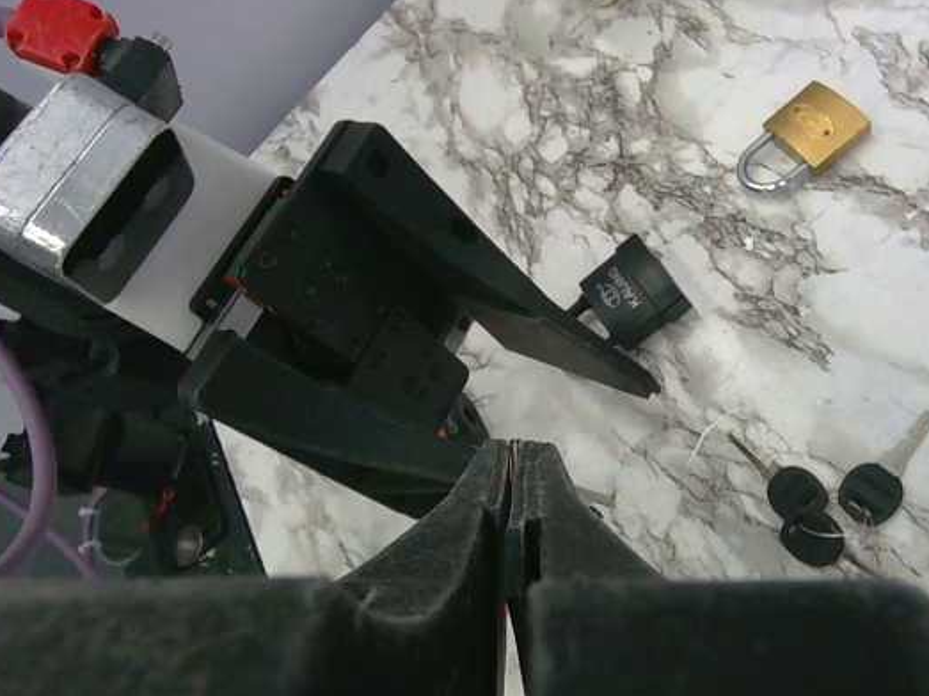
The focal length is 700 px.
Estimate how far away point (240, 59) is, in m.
0.667
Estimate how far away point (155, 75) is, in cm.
15.7
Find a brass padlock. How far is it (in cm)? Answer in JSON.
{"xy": [817, 126], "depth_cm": 39.7}
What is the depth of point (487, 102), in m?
0.557
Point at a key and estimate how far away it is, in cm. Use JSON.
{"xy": [873, 494], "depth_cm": 33.0}
